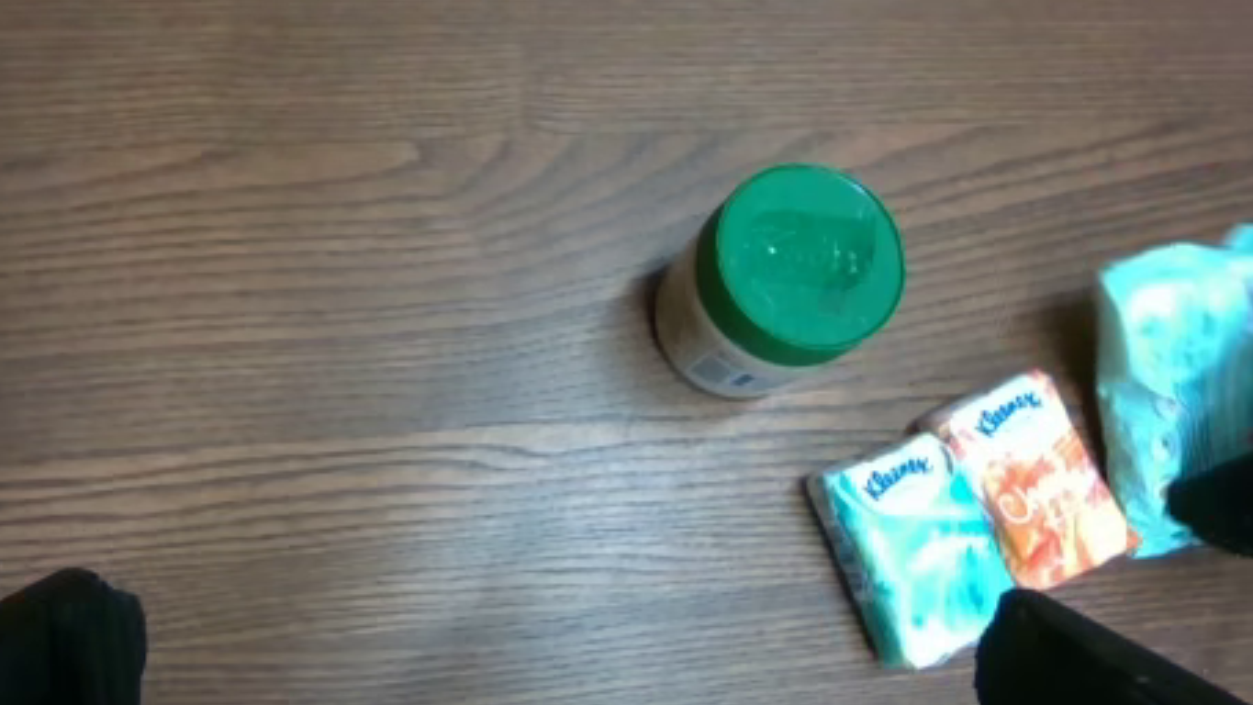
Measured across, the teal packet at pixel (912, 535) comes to 5.7 centimetres.
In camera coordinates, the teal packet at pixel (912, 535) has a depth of 32.6 centimetres.
